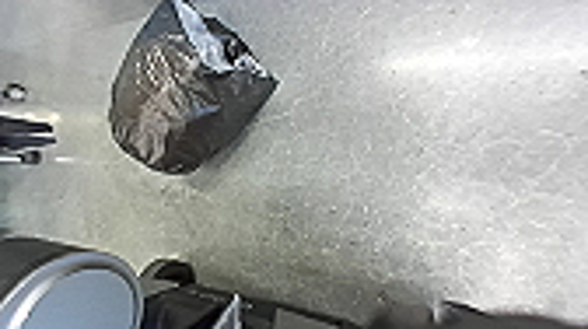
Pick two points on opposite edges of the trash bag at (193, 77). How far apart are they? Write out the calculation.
Physical size ≈ 34.7 cm
Edge pixels: (136, 155), (230, 29)
Apparent size = √((230 - 136)² + (155 - 29)²) = 157 px
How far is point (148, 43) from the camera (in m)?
0.543
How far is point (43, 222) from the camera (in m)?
1.312
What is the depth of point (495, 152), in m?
0.473
